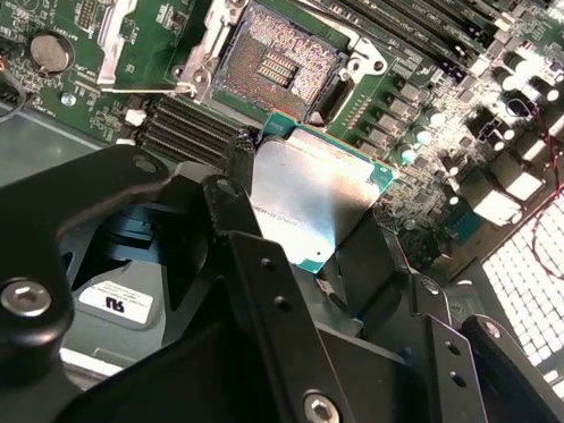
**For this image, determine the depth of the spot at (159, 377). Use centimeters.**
Roughly 6.5 centimeters from the viewpoint.

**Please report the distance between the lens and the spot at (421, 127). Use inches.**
Around 10.3 inches.

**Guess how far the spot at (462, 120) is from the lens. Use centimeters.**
Looks like 26.4 centimeters.

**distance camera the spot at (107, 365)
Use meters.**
I'd say 0.163 meters.

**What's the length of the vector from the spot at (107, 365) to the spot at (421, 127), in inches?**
Somewhere around 8.1 inches.

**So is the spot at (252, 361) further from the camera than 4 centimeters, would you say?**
Yes

